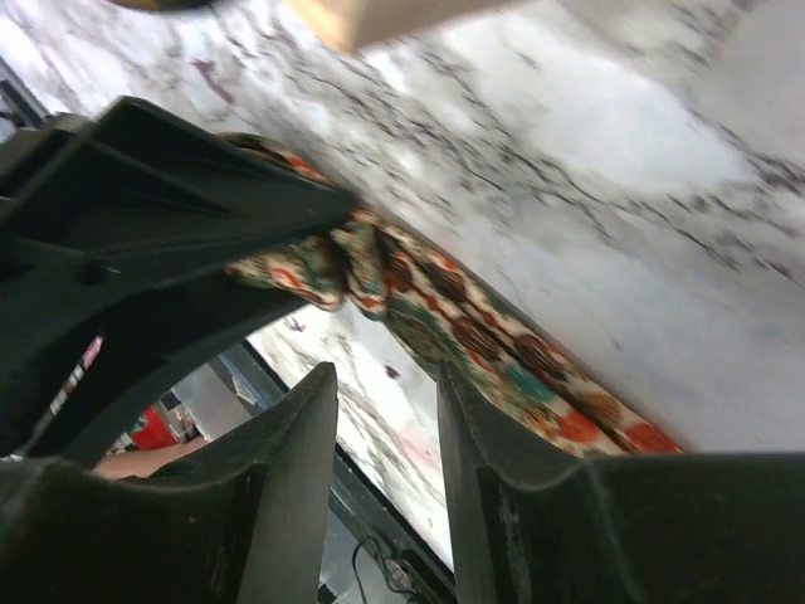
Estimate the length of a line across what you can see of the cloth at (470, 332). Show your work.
Physical size ≈ 12.5 cm
Endpoints: (297, 242), (666, 435)
Size in pixels = √((666 - 297)² + (435 - 242)²) = 416 px
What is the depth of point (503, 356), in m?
0.158
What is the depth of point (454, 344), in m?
0.171
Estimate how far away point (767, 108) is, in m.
0.080
